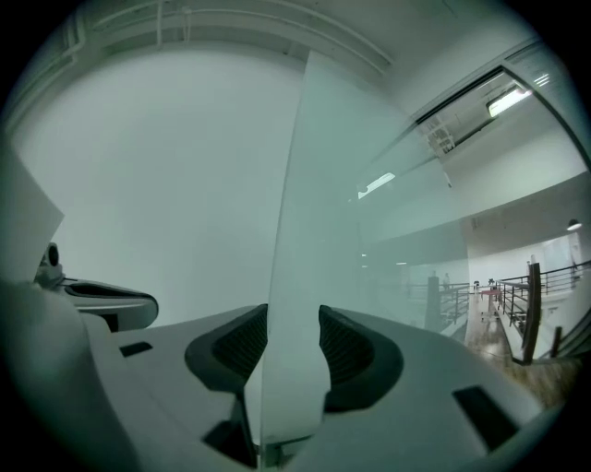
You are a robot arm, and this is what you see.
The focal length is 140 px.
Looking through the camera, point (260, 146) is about 43.2cm away.
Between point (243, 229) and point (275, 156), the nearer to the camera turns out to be point (243, 229).
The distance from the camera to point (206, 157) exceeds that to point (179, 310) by 10.1cm.
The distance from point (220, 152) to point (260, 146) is 14.1cm.
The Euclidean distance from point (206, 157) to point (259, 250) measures 33.5cm.
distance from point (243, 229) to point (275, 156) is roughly 28.2cm
